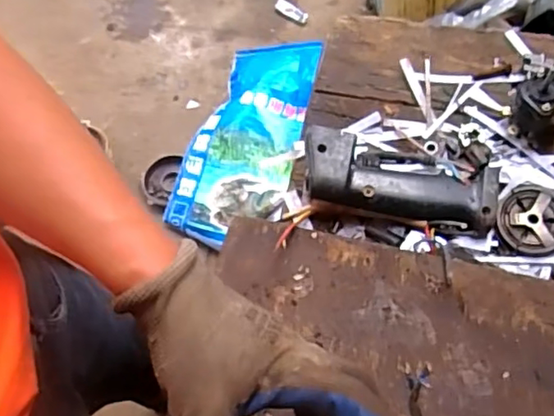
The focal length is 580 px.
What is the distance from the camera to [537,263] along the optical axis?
496 mm

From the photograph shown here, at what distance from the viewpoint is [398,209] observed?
1.673 feet

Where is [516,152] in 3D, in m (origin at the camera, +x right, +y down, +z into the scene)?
(0.227, -0.052, 0.536)

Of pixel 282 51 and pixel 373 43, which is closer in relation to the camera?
pixel 373 43

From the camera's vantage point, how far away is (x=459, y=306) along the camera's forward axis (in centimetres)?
48.1

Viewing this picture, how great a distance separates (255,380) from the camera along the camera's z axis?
303 millimetres

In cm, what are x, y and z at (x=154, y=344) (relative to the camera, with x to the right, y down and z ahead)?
(-6.6, 7.5, 32.0)

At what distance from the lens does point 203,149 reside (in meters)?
1.46

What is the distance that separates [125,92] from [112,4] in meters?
0.33

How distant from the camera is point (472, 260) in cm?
50.4

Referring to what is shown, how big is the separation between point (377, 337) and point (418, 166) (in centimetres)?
16.4

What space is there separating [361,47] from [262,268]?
268 millimetres

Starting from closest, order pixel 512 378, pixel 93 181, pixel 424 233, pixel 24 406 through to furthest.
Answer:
pixel 93 181 < pixel 24 406 < pixel 512 378 < pixel 424 233

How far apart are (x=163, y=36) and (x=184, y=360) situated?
1568mm

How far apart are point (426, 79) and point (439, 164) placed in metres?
0.10

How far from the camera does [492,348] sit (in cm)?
46.5

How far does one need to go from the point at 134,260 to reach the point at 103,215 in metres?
0.03

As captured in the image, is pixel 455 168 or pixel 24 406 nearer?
pixel 24 406

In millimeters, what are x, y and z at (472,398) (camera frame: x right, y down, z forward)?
(159, 155, 451)

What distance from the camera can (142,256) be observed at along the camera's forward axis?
1.069 ft

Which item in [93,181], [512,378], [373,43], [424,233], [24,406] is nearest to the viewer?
[93,181]

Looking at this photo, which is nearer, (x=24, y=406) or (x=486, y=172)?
(x=24, y=406)

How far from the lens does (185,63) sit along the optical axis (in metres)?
1.70
